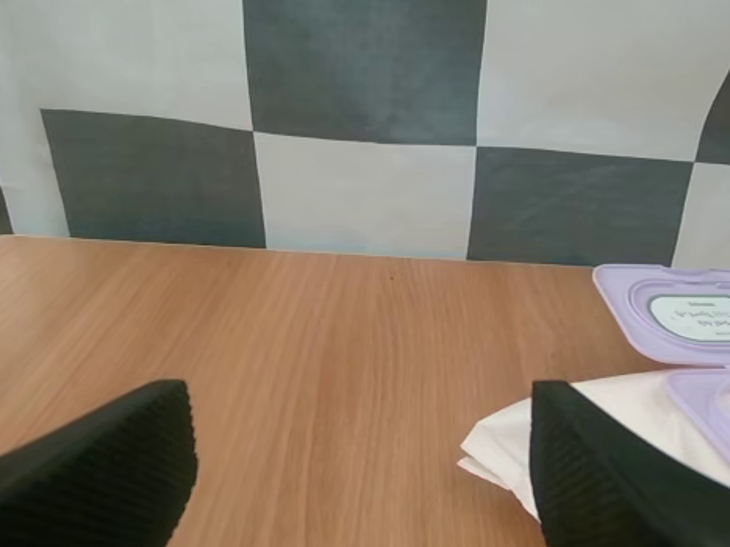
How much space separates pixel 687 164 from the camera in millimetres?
403

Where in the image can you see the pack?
(541, 439)

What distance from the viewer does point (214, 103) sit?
1.386 ft

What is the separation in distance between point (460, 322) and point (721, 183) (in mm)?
215

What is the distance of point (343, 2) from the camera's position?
1.236ft

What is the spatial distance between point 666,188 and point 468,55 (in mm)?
171

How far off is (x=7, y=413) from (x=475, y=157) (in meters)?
0.311

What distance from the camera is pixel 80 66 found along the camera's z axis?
0.429 metres

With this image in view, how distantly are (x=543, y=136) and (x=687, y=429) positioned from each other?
25.0 cm

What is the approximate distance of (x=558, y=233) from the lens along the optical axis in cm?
43.8

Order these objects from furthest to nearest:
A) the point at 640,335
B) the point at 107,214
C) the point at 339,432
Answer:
the point at 107,214 → the point at 339,432 → the point at 640,335

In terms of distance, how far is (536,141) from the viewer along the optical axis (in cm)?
41.1

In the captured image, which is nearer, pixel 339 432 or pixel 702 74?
pixel 339 432

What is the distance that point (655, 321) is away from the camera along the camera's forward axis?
25.9 centimetres

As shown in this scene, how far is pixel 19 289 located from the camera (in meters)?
0.419

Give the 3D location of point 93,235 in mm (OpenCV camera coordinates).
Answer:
(-212, -31, 498)

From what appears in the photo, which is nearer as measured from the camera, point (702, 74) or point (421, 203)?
point (702, 74)

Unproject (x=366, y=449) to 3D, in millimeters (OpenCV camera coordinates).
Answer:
(1, 84, 298)
